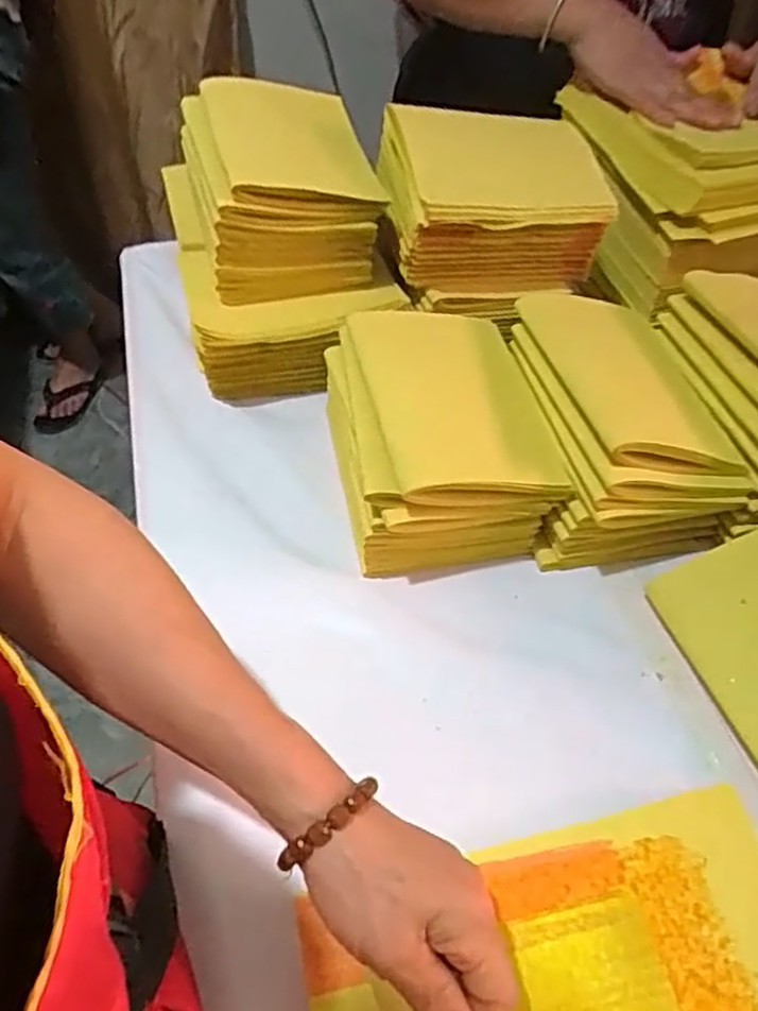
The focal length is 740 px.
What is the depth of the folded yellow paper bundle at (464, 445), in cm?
51.5
